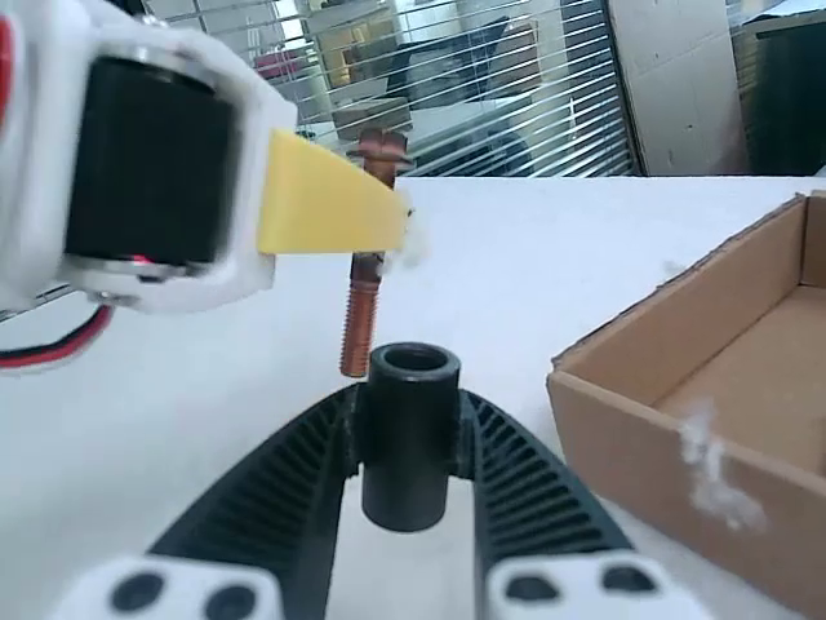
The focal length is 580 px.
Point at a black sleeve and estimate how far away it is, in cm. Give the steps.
Location: (407, 464)
Opposite edges: (400, 531), (412, 343)
Apparent span = sqrt((412 - 400)^2 + (531 - 343)^2) = 188 px
True span ≈ 3.9 cm
Distance from the camera = focal length * true span / apparent span = 580 * 3.9 / 188 = 12.0 cm
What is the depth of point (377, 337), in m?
0.306
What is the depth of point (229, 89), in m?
0.092
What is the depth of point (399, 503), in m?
0.119
